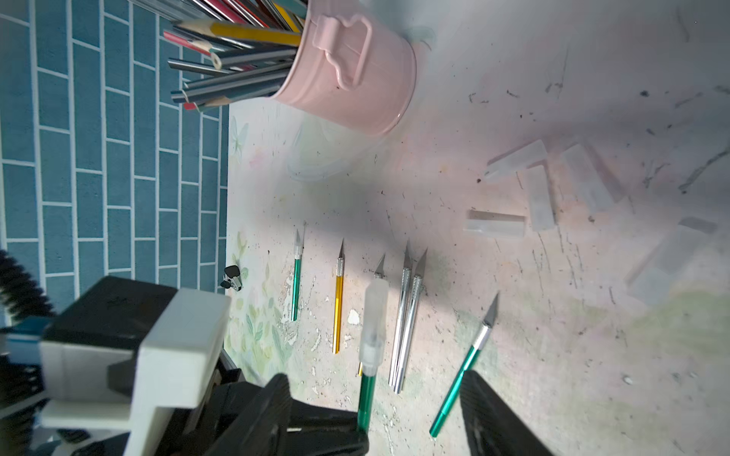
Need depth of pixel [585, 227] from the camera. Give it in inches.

Somewhere near 6.3 in.

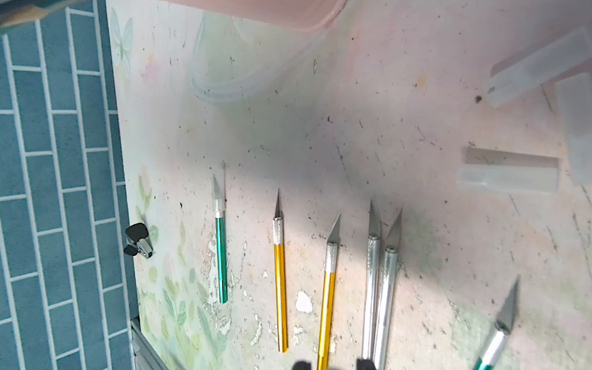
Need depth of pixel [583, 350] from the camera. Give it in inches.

Somewhere near 5.5 in.

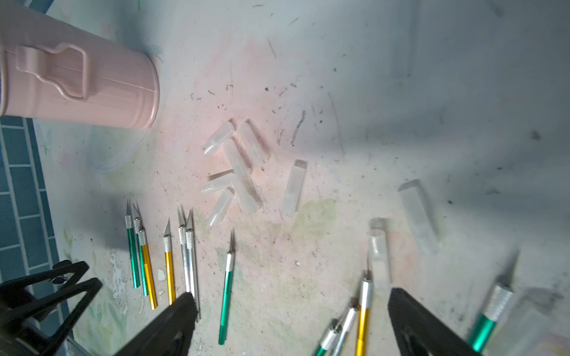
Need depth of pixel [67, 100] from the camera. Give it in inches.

Somewhere near 7.4 in.

